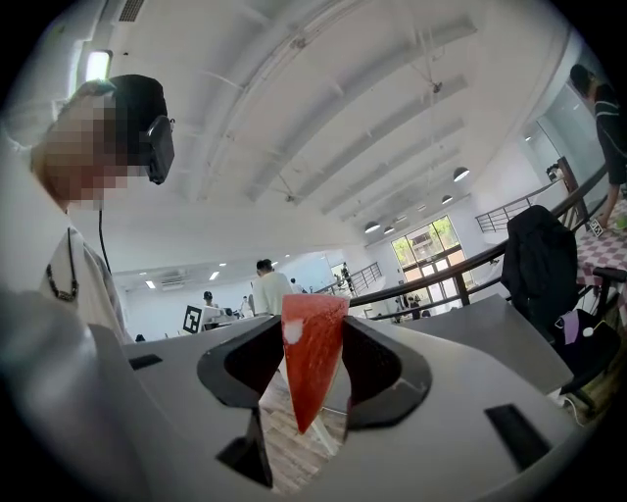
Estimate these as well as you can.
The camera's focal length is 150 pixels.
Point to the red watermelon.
[312, 352]
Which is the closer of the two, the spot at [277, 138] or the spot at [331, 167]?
The spot at [277, 138] and the spot at [331, 167] differ in depth, and the closer of them is the spot at [277, 138].
